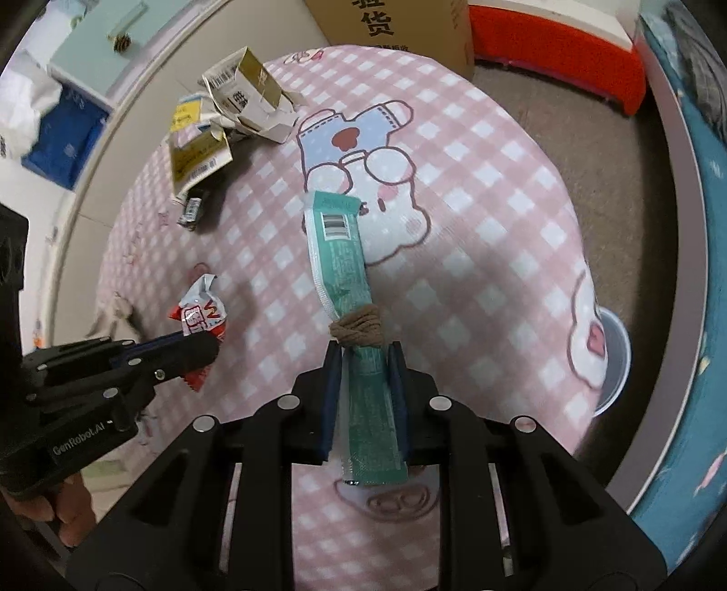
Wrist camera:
camera range to the spot at pixel 357,520	117 millimeters
range the spot at pixel 357,520 to the spot at pixel 583,376	144 millimeters
sensor-to-spot at pixel 564,334 distance	106 millimeters
the spot at pixel 583,376 depth (from camera)	98 millimeters
camera-to-spot at pixel 379,375 distance	113 millimeters
more distant of the spot at pixel 271,166 / the spot at pixel 539,94	the spot at pixel 539,94
